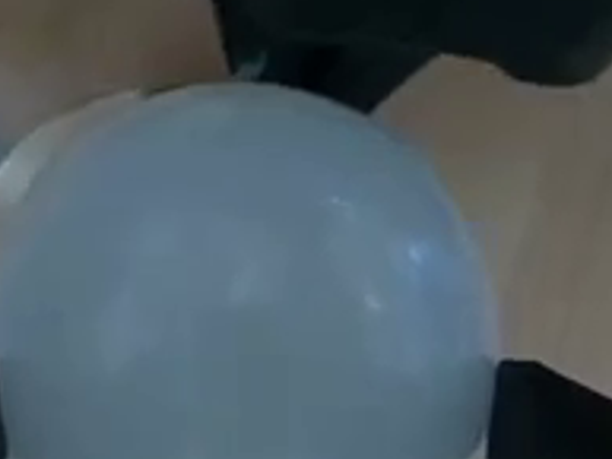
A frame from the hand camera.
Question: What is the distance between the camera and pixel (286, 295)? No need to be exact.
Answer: 4 in

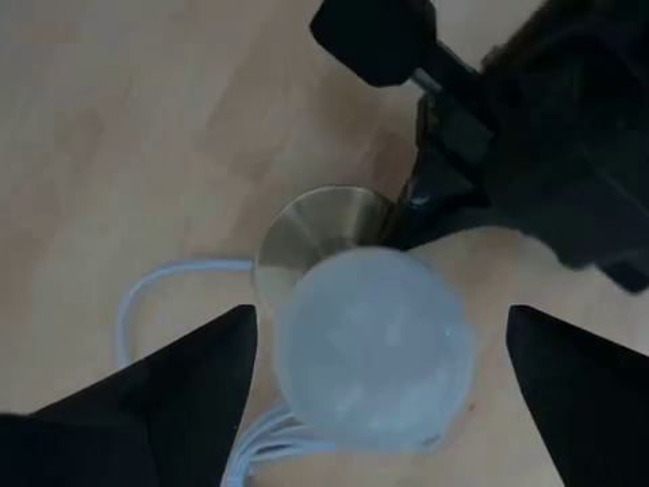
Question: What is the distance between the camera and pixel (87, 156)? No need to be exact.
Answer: 10 in

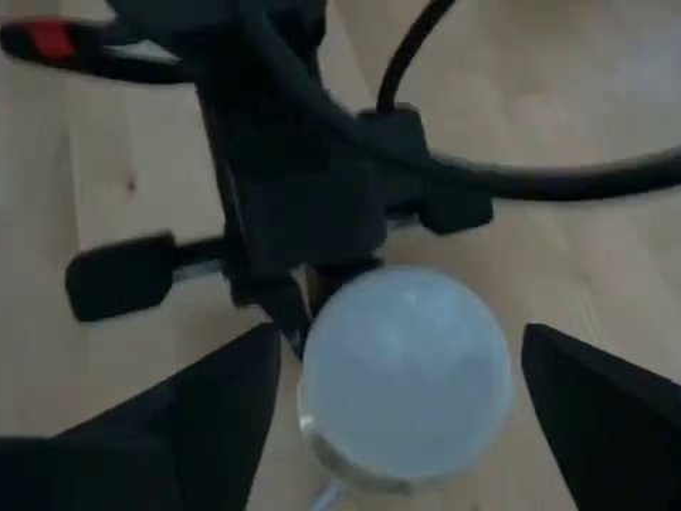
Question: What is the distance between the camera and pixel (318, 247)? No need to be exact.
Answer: 6 in

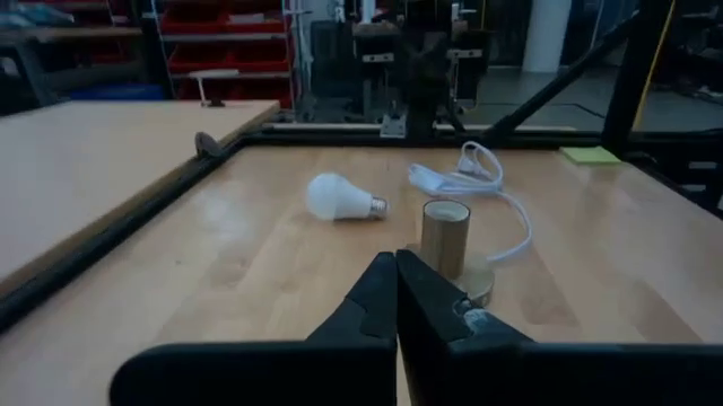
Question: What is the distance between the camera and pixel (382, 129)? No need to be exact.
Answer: 30 in

